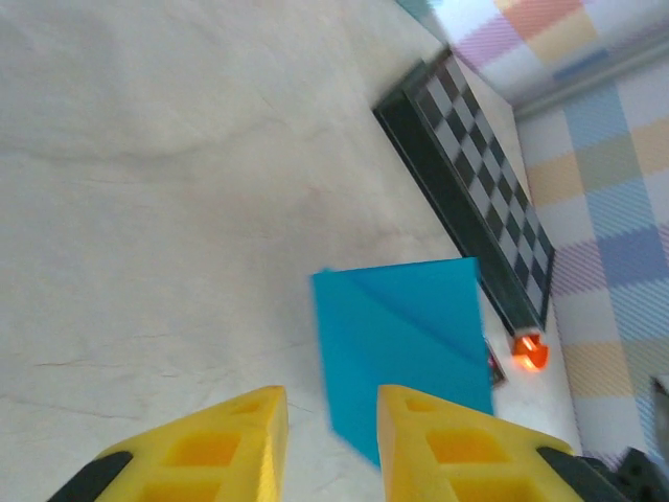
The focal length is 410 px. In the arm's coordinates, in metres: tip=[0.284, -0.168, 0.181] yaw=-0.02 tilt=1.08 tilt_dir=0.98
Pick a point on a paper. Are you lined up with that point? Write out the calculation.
Paper: at (408, 340)
Spot straight below the gripper: (93, 414)
Gap right in the image ≈ 0.115 m
Gap up in the image ≈ 0.035 m
Image right, in the arm's axes = (cos(yaw), sin(yaw)) = (cos(-0.02), sin(-0.02)) = (1.000, -0.020)
Image up, in the arm's axes = (-sin(yaw), cos(yaw)) = (0.020, 1.000)
Move = gap right × image right + gap up × image up = 0.115 × (1.000, -0.020) + 0.035 × (0.020, 1.000) = (0.116, 0.033) m
New position = tip + move = (0.284, -0.168) + (0.116, 0.033) = (0.400, -0.135) m
Distance to move = √(0.116² + 0.033²) = 0.121 m
Lined up (within 0.02 m)? 0.121 ≥ 0.02, so no
